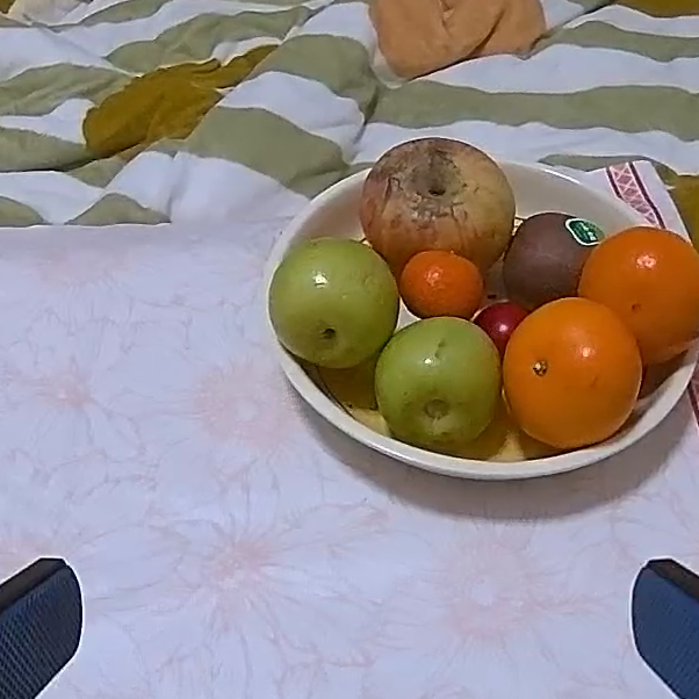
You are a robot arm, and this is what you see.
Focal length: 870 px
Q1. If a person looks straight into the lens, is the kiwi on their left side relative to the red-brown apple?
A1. yes

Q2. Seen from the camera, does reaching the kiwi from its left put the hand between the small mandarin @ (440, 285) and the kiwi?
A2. yes

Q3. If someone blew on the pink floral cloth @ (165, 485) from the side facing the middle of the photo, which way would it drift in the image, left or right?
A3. left

